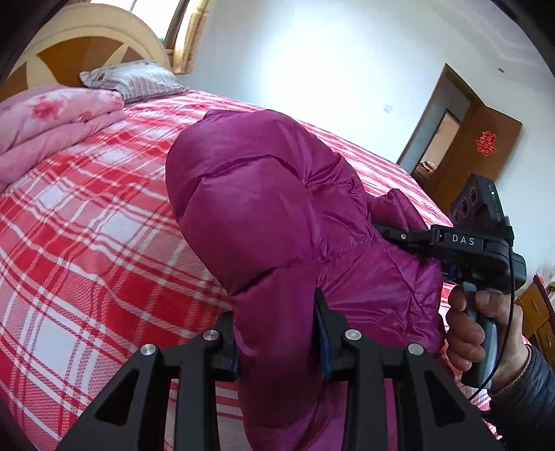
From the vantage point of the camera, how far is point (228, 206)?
3.95 inches

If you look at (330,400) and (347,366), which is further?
(330,400)

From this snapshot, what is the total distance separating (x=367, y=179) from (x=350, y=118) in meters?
1.744

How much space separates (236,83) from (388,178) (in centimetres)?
185.9

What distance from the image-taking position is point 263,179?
11.2 centimetres

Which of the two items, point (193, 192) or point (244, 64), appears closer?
point (193, 192)

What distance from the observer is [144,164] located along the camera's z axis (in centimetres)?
32.6

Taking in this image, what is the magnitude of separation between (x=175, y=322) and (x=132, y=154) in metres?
0.369

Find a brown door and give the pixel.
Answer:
(486, 146)

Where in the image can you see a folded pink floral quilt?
(52, 121)

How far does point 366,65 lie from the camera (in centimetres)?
153.0

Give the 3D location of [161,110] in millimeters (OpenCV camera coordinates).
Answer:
(-443, -482, 604)

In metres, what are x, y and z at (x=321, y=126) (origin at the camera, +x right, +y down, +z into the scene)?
(0.453, -1.216, 2.065)

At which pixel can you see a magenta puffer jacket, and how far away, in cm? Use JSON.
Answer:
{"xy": [271, 208], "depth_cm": 10.7}

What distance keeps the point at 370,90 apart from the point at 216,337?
8.244ft

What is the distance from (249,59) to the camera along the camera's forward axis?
1.579m

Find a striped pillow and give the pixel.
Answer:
(132, 78)

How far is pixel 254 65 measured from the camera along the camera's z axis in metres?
1.632

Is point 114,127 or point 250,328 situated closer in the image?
point 250,328

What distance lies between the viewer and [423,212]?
0.737m

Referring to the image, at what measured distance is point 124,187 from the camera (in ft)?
0.865
